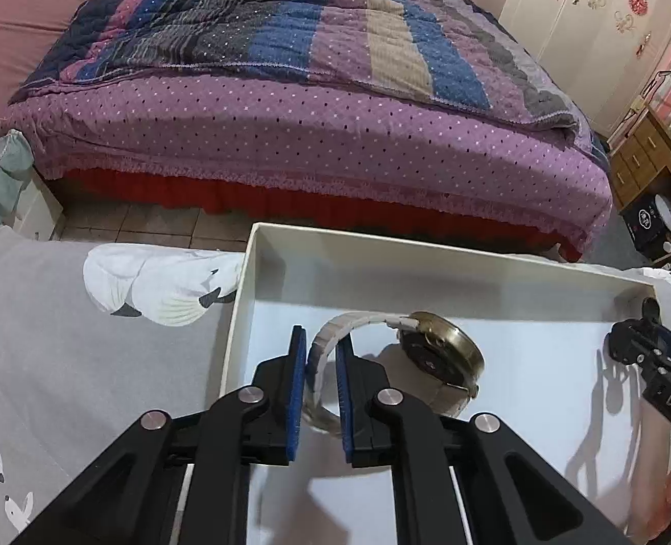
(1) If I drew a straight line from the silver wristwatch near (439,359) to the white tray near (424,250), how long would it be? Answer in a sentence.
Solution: The Euclidean distance from the silver wristwatch near (439,359) to the white tray near (424,250) measures 0.051 m.
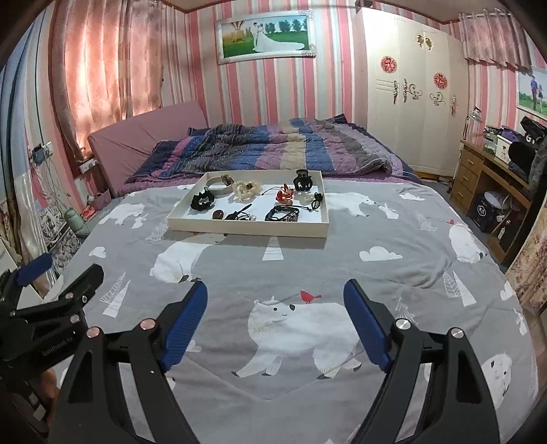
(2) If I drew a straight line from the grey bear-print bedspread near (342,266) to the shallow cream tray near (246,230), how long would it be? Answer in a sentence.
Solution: The Euclidean distance from the grey bear-print bedspread near (342,266) to the shallow cream tray near (246,230) measures 0.183 m.
